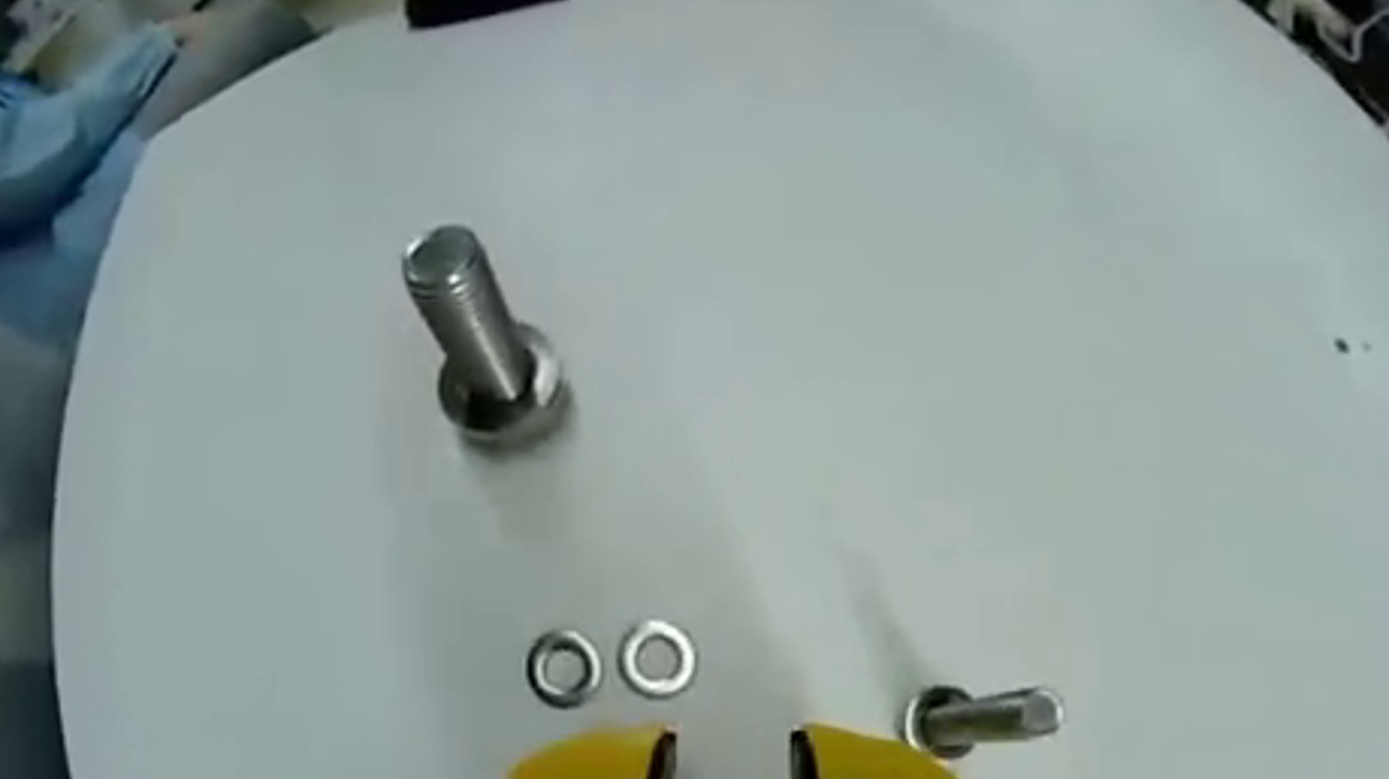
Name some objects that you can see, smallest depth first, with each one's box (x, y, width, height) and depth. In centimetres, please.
- silver metal bolt: [900, 685, 166, 76]; 12.1 cm
- silver metal washer: [525, 628, 76, 82]; 15.2 cm
- silver metal bolt: [405, 226, 163, 224]; 15.7 cm
- silver metal washer: [438, 323, 133, 127]; 16.2 cm

